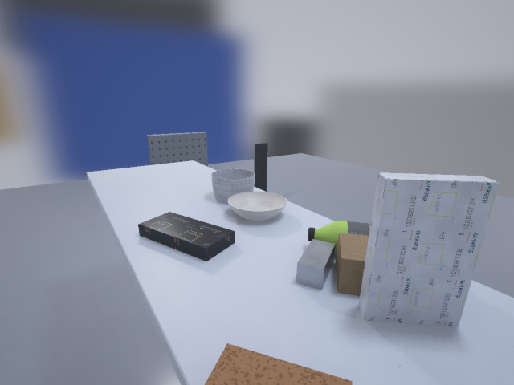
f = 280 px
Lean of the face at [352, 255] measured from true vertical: 89 degrees
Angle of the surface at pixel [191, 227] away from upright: 90 degrees
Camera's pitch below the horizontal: 18 degrees
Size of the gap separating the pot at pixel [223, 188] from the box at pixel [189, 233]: 17.9 cm
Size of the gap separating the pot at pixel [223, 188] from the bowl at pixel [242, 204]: 0.9 cm
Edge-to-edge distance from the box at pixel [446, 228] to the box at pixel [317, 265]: 6.2 cm
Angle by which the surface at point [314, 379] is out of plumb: 90 degrees
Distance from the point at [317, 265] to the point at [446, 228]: 19.8 cm
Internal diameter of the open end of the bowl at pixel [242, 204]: 16.2 cm
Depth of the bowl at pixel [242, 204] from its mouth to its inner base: 3.6 cm
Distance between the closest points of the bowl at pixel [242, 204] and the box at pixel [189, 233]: 8.9 cm
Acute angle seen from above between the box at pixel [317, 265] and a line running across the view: 64 degrees
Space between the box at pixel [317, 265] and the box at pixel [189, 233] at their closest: 17.0 cm
